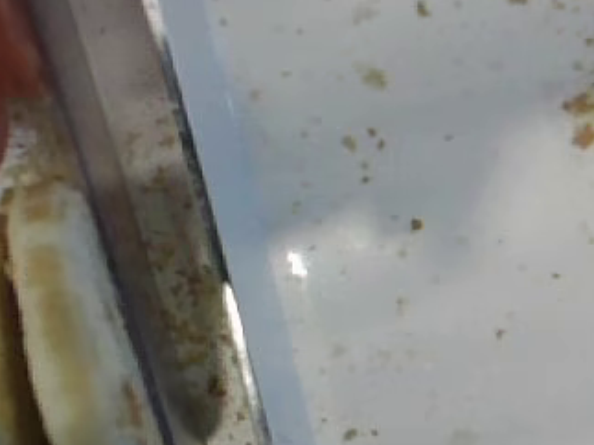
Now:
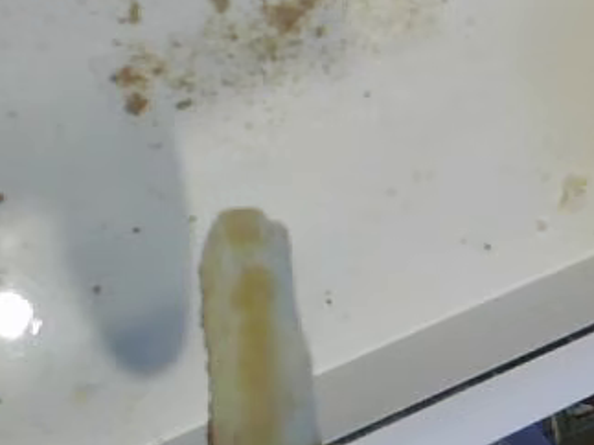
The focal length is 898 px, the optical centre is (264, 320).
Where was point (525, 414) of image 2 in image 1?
out of view
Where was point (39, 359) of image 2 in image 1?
[423, 397]
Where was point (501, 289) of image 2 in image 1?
out of view
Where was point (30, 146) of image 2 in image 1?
[460, 172]
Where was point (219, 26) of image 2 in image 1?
out of view
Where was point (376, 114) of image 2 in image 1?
out of view
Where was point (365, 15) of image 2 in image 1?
out of view
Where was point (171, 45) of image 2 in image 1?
out of view
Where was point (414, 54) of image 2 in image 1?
out of view
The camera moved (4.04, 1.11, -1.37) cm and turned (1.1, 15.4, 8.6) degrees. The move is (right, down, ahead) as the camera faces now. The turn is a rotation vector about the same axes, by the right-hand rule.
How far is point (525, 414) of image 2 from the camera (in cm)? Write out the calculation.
Same point in image 1: out of view, so can't triangulate
Estimated depth: about 29.0 cm
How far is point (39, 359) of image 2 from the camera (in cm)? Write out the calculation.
Same point in image 1: (423, 397)
Lens distortion: small
Corrected for the turn = (423, 397) rotated by (-1.1, -15.4, -8.6) degrees = (192, 407)
Disparity in x = 192 - 39 = 153 px
Pixels from centre = 192 - 264 = -72 px
Depth = (focal length * move right - pixels from centre * move ahead) / disparity = (898 * 4.04 - (-72) * (-1.37)) / 153 = (3627.92 - 98.64) / 153 = 3529.28 / 153 = 23.1 cm
